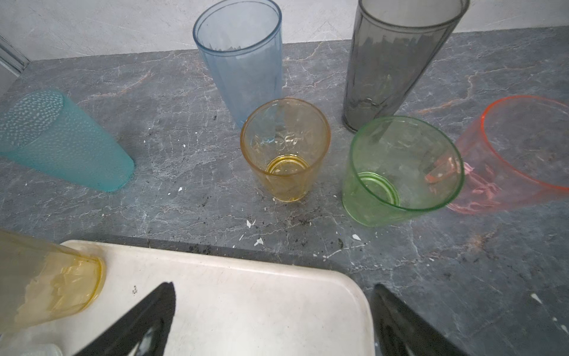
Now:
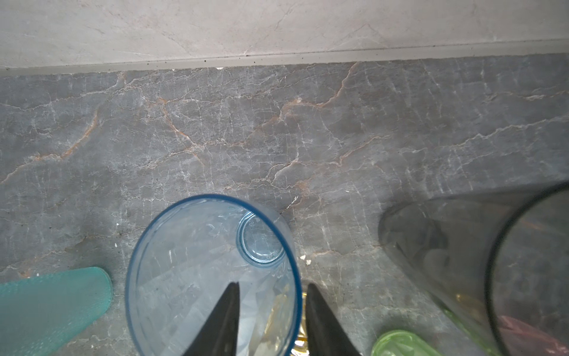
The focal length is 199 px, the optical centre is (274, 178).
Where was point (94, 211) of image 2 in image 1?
[132, 122]
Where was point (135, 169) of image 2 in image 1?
[171, 97]
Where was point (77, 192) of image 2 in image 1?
[122, 112]
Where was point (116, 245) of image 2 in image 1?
[144, 141]
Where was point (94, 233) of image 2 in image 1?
[129, 135]
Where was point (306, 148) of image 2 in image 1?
[292, 80]
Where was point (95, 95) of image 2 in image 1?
[152, 62]
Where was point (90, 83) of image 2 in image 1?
[150, 57]
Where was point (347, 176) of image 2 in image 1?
[319, 91]
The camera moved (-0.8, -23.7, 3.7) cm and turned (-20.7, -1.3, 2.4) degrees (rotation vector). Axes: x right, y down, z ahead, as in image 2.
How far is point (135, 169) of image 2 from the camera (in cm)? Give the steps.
Same point in image 1: (171, 97)
Lens distortion: small, but non-square pixels can throw off triangulation
Estimated depth ≈ 25.6 cm
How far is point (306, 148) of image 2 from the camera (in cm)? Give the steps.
Same point in image 1: (292, 80)
Lens distortion: small, but non-square pixels can throw off triangulation
Estimated depth ≈ 22.5 cm
